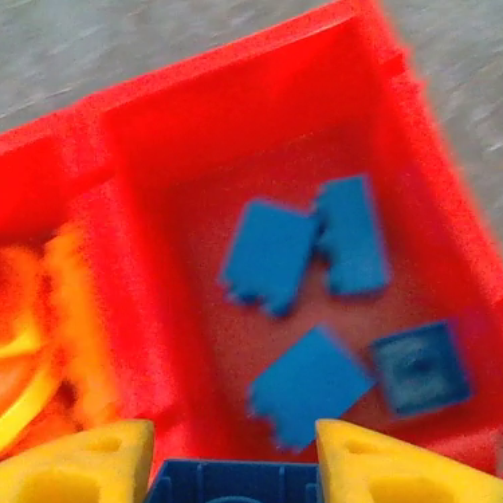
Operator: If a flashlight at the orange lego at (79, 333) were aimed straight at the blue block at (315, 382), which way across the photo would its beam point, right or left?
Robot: right
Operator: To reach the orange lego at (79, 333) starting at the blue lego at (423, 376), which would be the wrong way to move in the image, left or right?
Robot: right
